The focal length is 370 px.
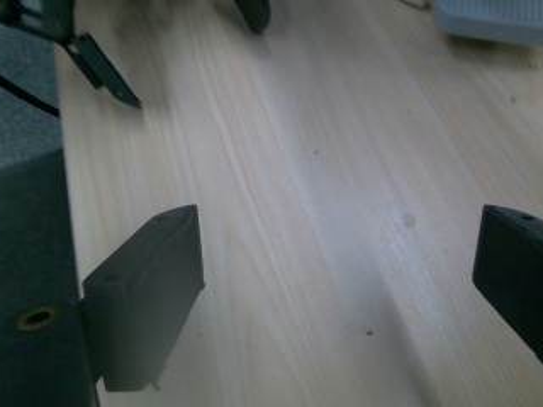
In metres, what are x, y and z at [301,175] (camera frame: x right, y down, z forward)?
(0.015, -0.014, 0.181)

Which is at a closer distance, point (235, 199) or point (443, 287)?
point (443, 287)

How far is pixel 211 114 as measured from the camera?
20.3 centimetres

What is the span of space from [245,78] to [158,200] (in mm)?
83

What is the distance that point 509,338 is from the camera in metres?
0.139

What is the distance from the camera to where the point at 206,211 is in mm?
181

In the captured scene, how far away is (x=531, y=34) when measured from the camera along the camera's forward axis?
163mm

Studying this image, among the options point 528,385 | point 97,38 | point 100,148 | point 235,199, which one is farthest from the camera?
point 97,38

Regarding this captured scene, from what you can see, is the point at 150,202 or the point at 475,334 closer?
the point at 475,334

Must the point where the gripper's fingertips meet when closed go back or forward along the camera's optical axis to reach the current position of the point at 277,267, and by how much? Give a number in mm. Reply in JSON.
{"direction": "forward", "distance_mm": 54}

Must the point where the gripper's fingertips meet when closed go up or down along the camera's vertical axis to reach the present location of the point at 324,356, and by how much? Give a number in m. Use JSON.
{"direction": "down", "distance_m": 0.056}

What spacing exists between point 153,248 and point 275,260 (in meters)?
0.093

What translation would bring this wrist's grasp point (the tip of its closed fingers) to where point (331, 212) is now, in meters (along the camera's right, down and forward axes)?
(0.009, -0.002, 0.060)

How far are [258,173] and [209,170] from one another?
25 millimetres

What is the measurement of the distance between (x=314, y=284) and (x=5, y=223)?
0.764 feet

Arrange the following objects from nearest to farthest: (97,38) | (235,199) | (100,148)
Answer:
(235,199)
(100,148)
(97,38)

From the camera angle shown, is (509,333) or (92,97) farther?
(92,97)

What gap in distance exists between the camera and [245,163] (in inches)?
7.41

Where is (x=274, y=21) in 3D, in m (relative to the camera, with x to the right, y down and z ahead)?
(0.002, -0.111, 0.224)

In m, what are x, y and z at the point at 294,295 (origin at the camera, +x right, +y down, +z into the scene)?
(0.010, 0.040, 0.159)

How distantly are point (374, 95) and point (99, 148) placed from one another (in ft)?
0.490

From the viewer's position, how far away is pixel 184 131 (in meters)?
0.201

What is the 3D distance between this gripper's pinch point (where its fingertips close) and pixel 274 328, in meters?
0.066

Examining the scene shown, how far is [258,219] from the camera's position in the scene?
6.89 inches

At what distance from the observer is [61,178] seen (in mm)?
295

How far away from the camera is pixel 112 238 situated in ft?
0.598
